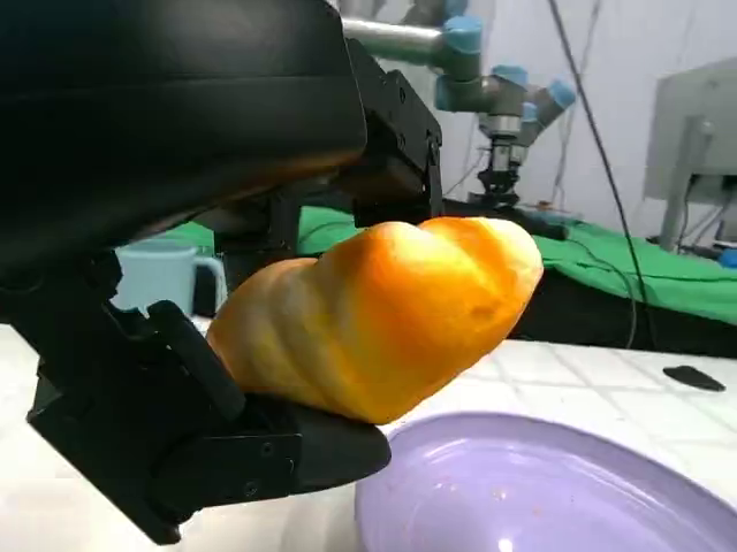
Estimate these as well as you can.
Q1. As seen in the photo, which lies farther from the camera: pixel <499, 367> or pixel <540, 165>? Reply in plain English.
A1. Ranking pixel <499, 367> and pixel <540, 165> by depth, the farther comes out as pixel <540, 165>.

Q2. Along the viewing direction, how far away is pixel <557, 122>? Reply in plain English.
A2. Pixel <557, 122> appears at a camera distance of 64.9 inches.

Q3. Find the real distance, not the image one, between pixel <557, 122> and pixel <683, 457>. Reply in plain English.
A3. The direct distance between pixel <557, 122> and pixel <683, 457> works out to 61.3 inches.

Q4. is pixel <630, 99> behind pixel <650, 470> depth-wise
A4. Yes.

